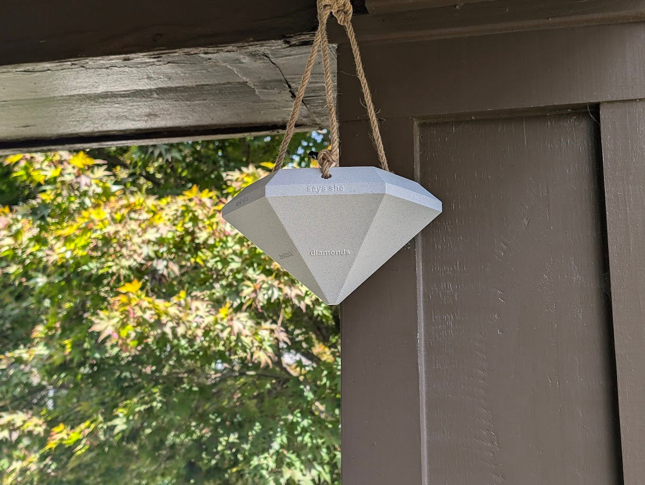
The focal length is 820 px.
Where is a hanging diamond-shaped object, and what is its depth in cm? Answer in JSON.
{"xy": [332, 222], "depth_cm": 69.2}
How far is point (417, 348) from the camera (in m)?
0.781
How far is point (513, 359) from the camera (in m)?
0.771
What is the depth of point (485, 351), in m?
0.777
